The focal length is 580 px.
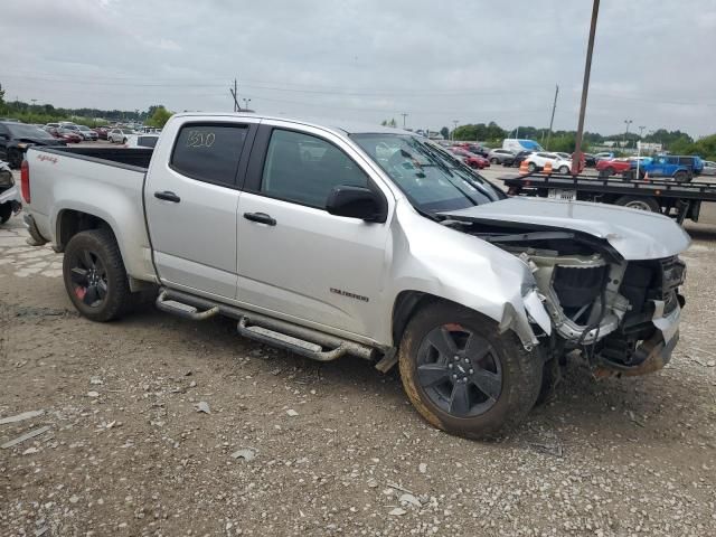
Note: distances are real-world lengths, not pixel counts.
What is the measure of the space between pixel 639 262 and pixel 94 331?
13.5 feet

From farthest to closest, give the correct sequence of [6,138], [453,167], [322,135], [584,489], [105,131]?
1. [105,131]
2. [6,138]
3. [453,167]
4. [322,135]
5. [584,489]

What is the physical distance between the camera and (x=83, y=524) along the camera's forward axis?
8.50 ft

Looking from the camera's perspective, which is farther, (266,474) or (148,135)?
(148,135)

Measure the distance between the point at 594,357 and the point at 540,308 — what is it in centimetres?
76

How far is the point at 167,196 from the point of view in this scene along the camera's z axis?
169 inches

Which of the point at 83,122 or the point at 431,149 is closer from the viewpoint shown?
the point at 431,149

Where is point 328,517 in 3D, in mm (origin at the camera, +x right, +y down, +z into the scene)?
(-139, 1163, 2732)

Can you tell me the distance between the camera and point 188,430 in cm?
341

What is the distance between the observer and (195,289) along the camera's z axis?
4.40 metres

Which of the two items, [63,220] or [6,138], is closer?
[63,220]

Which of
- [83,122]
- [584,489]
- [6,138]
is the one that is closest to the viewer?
[584,489]

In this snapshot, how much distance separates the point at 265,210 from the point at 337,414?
1.40 metres

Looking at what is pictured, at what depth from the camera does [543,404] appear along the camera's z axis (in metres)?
3.90

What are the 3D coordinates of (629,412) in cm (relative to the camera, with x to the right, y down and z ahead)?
(181, 96, 389)

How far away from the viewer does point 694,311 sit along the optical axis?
6.23 metres

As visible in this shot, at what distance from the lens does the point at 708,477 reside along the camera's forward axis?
10.4 feet

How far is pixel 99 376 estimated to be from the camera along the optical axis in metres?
4.03

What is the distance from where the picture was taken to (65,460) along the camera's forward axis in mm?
3037

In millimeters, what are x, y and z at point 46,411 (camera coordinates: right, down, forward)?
(-1878, 860, 3523)

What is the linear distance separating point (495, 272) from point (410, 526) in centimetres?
132

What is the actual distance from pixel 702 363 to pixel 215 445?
3.90 meters

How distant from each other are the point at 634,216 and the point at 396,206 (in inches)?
61.1
